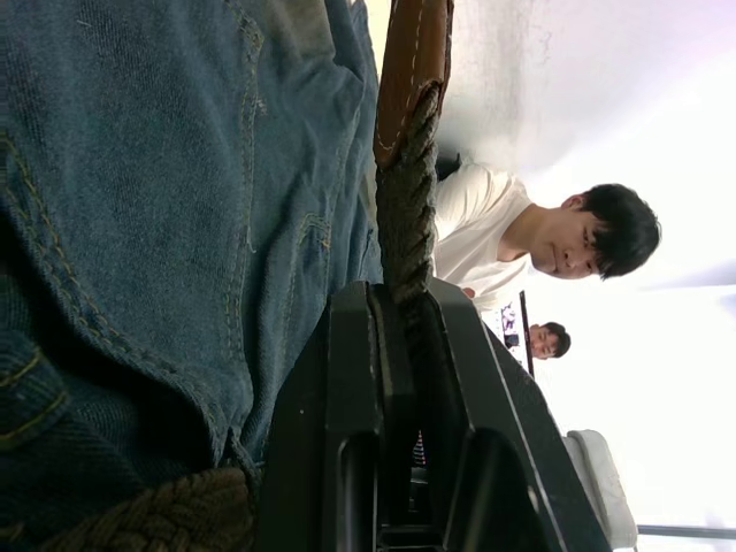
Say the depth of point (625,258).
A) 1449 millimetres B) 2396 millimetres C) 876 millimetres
C)
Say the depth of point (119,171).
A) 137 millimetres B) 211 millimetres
A)
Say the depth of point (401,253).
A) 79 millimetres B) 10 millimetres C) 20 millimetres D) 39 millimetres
A)
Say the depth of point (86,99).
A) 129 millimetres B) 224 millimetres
A)
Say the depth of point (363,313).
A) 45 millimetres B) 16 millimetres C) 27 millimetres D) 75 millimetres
D)
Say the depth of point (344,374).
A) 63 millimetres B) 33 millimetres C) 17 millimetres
A)
